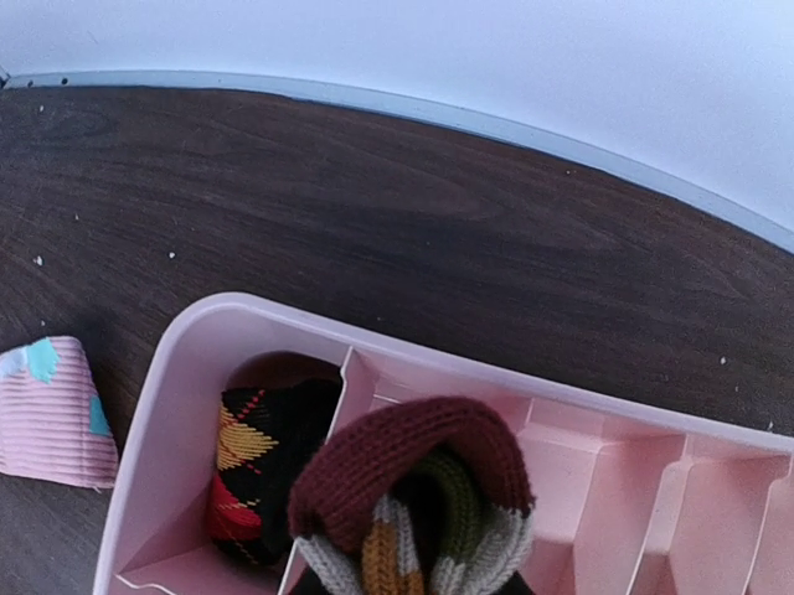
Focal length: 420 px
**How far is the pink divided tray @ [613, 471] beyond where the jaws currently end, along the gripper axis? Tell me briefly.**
Roughly 0.06 m ahead of the tips.

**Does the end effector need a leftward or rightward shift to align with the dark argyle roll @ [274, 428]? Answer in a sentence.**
The answer is left.

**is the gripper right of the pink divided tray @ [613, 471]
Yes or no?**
No.

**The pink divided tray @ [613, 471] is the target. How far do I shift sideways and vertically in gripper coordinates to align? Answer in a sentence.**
The gripper should go 0.10 m right and 0.06 m down.

